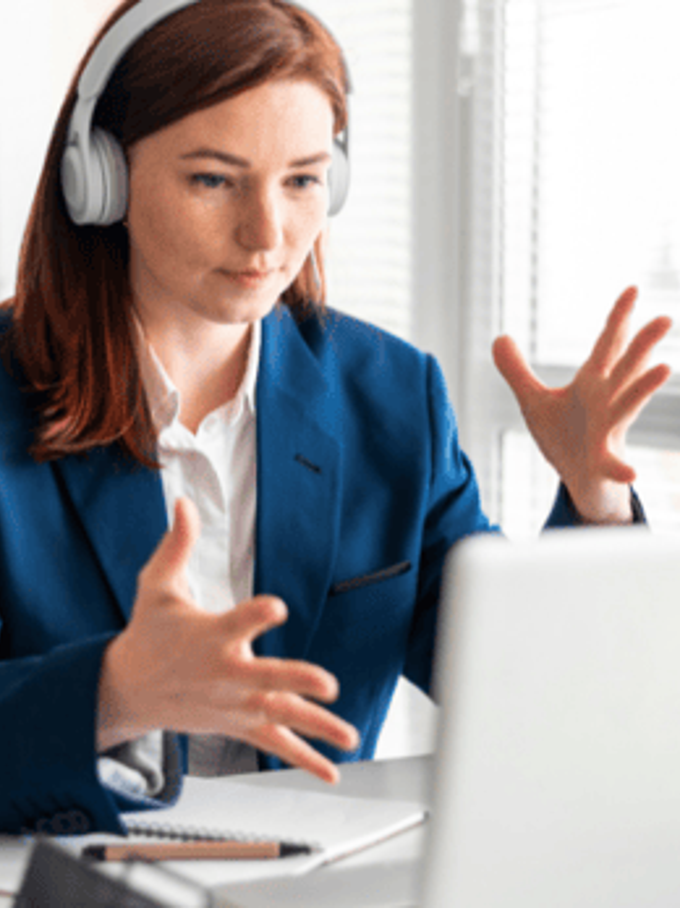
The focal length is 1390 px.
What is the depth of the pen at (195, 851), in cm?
89.4
